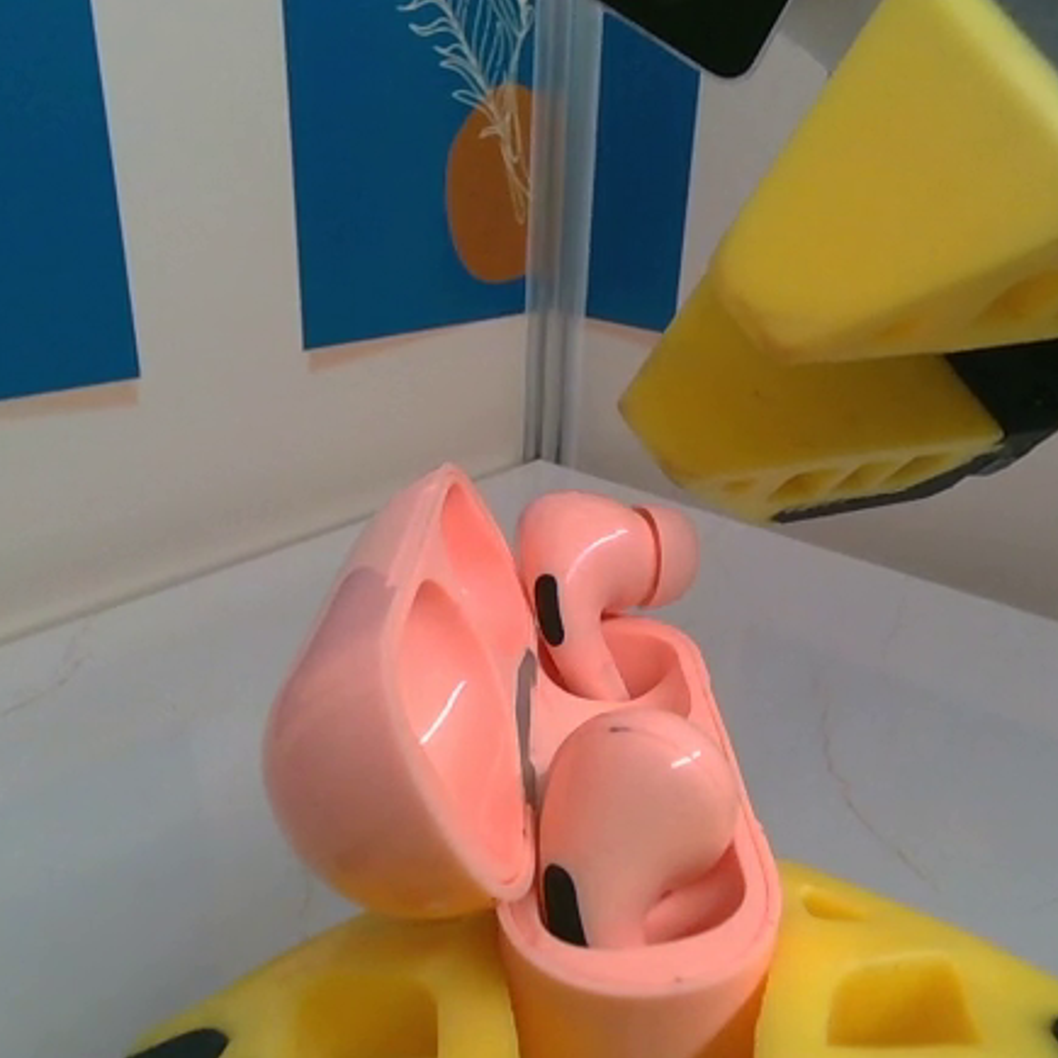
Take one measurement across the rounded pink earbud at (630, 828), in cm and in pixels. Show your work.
Physical span ≈ 1.5 cm
Edge pixels: (538, 828), (733, 828)
Span in pixels = 733 - 538 = 195 px
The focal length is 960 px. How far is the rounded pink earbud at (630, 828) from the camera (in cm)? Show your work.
Distance = focal length * physical span / span in pixels = 960 * 1.5 / 195 = 7.4 cm
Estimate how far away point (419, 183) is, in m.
0.74
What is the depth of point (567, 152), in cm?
83.9
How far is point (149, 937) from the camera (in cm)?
35.9
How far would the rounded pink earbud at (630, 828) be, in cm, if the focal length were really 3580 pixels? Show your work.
Distance = focal length * physical span / span in pixels = 3580 * 1.5 / 195 = 27.5 cm
